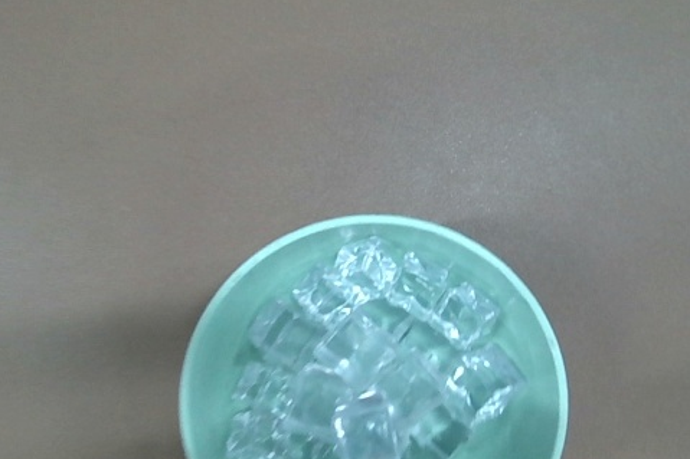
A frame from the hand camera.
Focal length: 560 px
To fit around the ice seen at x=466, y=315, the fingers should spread 2 centimetres.
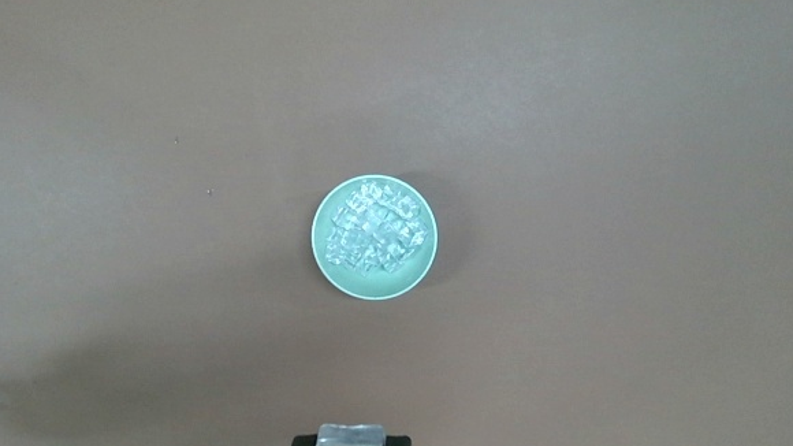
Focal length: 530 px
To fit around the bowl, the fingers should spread 13 centimetres.
